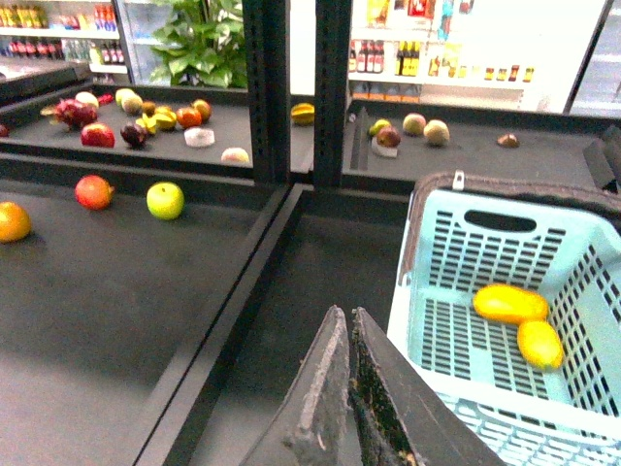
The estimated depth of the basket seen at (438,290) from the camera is 698 mm.
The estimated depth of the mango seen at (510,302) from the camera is 621 mm.
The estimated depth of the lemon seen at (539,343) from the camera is 558 mm.
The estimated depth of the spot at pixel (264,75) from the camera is 810 mm.
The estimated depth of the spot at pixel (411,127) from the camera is 1418 mm.
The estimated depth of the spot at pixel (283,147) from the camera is 911 mm.
